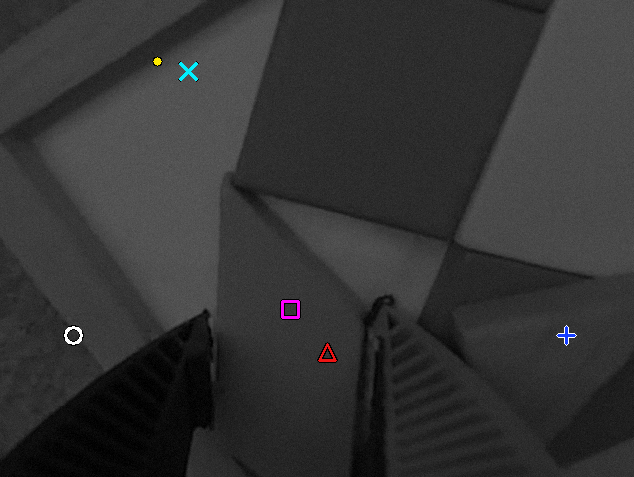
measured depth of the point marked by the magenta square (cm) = 11.8
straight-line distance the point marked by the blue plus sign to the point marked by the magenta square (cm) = 4.3
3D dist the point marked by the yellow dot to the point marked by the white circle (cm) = 5.3
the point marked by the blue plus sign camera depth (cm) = 11.1
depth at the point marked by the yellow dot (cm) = 10.5
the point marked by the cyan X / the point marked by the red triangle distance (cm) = 5.2
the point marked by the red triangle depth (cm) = 12.0
